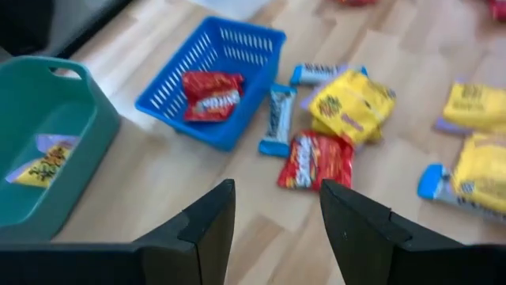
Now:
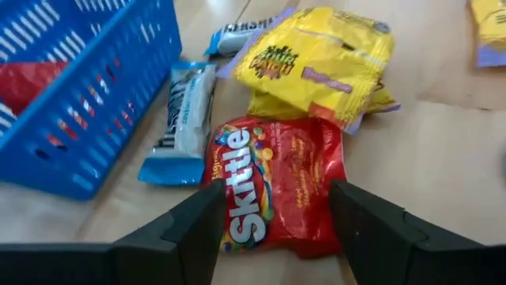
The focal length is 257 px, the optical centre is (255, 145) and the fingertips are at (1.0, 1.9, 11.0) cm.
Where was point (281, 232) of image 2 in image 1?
[317, 185]
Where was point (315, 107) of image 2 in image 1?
[343, 134]
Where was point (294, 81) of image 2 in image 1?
[337, 120]
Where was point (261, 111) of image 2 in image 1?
[318, 128]
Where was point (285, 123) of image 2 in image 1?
[328, 137]
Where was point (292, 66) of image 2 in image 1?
[338, 111]
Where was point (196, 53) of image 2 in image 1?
[283, 78]
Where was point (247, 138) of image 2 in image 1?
[310, 142]
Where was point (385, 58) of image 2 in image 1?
[385, 114]
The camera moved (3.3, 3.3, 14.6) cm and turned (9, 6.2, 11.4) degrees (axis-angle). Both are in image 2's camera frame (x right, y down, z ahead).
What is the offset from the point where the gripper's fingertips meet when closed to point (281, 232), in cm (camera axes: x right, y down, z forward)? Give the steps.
Match in image 1: (317, 185)
Lens distortion: small
Corrected for the turn = (317, 185) rotated by (-9, -6.2, -11.4) degrees = (301, 215)
Shift in x = 301 - 281 = 20 px
Pixels from centre = 301 - 255 = 46 px
Depth = (focal length × move right - pixels from centre × move ahead) / shift = (257 × 3.3 - 46 × 14.6) / 20 = (848.1 - 671.6) / 20 = 176.5 / 20 = 8.8 cm
Right of the camera = (x - centre x) × depth / focal length = (281 - 255) × 8.8 / 257 = 0.9 cm
Down from the camera = (y - centre y) × depth / focal length = (232 - 145) × 8.8 / 257 = 3.0 cm
From the fingertips = (right, down, depth) - fingertips = (0.9, 3.0, 8.8) - (1.0, 1.9, 11.0) = (-0.1, 1.1, -2.2) cm
Between the fingers? yes
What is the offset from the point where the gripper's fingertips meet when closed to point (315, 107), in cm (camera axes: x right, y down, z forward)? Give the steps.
Match in image 1: (343, 134)
Lens distortion: small
Corrected for the turn = (343, 134) rotated by (-9, -6.2, -11.4) degrees = (313, 160)
Shift in y = 160 - 107 = 53 px
Pixels from centre = 160 - 145 = 15 px
Depth = (focal length × move down - pixels from centre × move ahead) / shift = (257 × 3.3 - 15 × 14.6) / 53 = (848.1 - 219) / 53 = 629.1 / 53 = 11.9 cm
Right of the camera = (x - centre x) × depth / focal length = (315 - 255) × 11.9 / 257 = 2.8 cm
Down from the camera = (y - centre y) × depth / focal length = (107 - 145) × 11.9 / 257 = -1.8 cm
From the fingertips = (right, down, depth) - fingertips = (2.8, -1.8, 11.9) - (1.0, 1.9, 11.0) = (1.8, -3.7, 0.9) cm
Between the fingers? no
